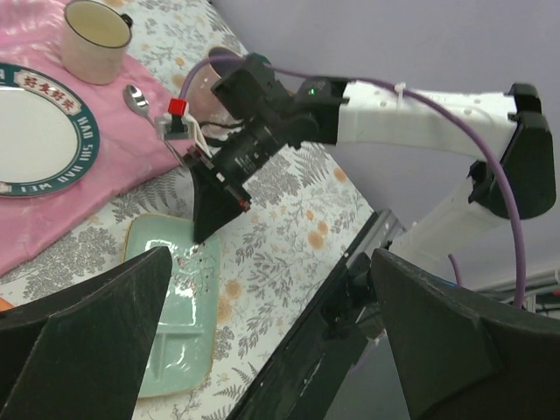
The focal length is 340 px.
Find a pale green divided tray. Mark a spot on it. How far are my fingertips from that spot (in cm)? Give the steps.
Where the fingertips would meet: pixel (269, 254), depth ≈ 14.9 cm
Pale green divided tray: pixel (179, 363), depth ≈ 43.2 cm
Forward = object depth − fingertip depth = 43.2 − 14.9 = 28.3 cm
Right of the fingertips ≈ -11.7 cm
Down from the fingertips ≈ 17.2 cm
Total distance = √(forward² + right² + down²) = √(28.3² + (-11.7)² + 17.2²) = 35.1 cm
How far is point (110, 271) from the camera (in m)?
0.111
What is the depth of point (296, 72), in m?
0.833
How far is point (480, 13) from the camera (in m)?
0.595
